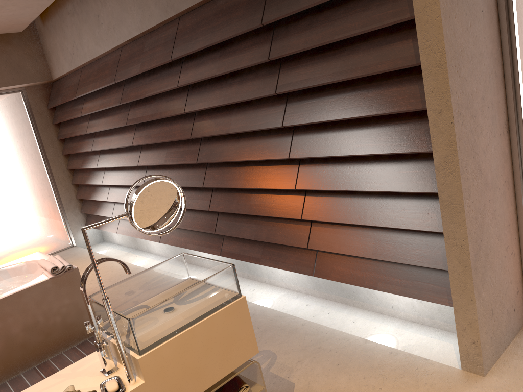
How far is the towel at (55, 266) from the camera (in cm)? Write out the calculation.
Edge pixels: (44, 273), (68, 262)
True size ≈ 18.1 cm
Apparent size = √((68 − 44)² + (273 − 262)²) = 26 px
Focal length ≈ 450 px
Depth = focal length × true size / apparent size = 450 × 18.1 / 26 = 313.3 cm
